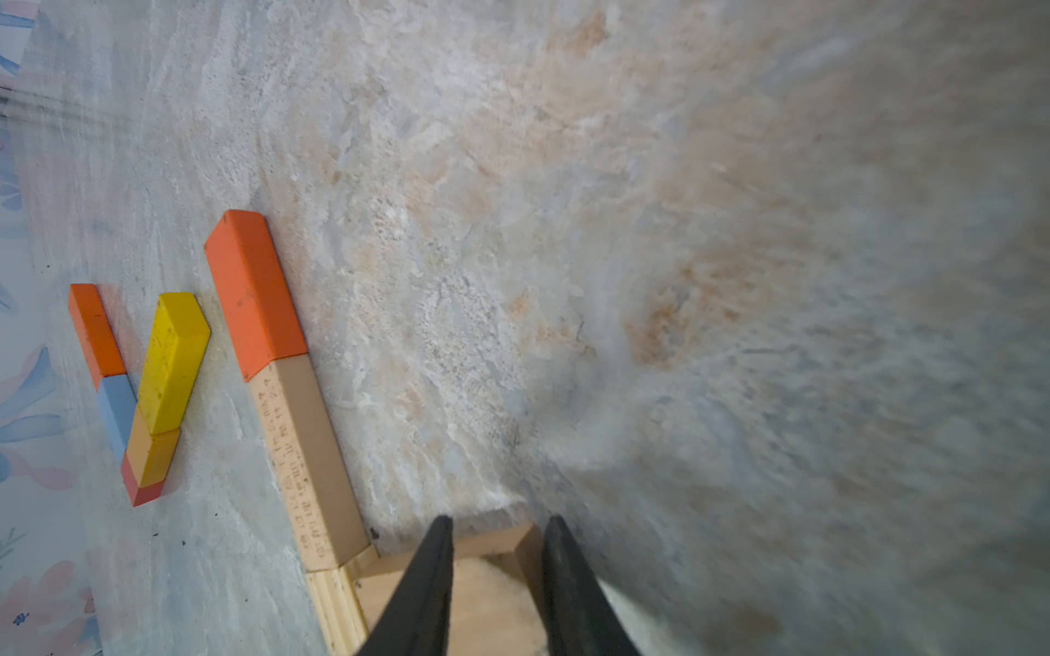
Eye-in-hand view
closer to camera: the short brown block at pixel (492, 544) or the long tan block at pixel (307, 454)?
The short brown block.

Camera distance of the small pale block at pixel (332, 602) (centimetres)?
It's about 13.5 centimetres away.

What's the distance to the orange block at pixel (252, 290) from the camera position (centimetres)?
Looks like 14.3 centimetres.

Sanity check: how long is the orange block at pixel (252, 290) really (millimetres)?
Maybe 60 millimetres.

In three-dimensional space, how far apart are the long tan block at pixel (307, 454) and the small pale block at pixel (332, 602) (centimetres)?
I'd say 5.1 centimetres.

